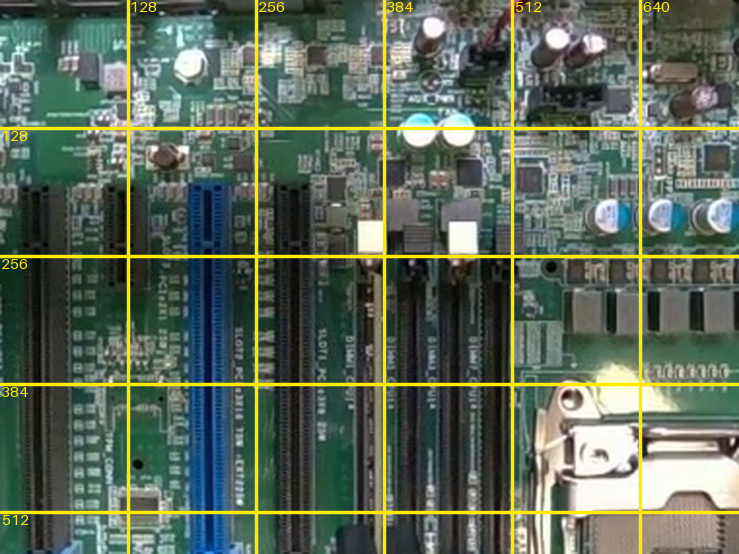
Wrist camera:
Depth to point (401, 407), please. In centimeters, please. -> 19.0 centimetres
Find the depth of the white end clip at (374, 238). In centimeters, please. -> 17.1 centimetres
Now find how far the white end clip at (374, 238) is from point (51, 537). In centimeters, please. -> 10.8 centimetres
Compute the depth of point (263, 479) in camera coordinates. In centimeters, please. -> 19.0 centimetres
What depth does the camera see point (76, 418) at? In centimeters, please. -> 18.8 centimetres
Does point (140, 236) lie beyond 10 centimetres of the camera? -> Yes
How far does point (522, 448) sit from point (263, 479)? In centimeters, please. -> 6.5 centimetres
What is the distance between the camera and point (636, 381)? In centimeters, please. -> 19.3 centimetres
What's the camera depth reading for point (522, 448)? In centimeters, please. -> 19.2 centimetres
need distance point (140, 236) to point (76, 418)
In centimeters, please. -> 4.9 centimetres
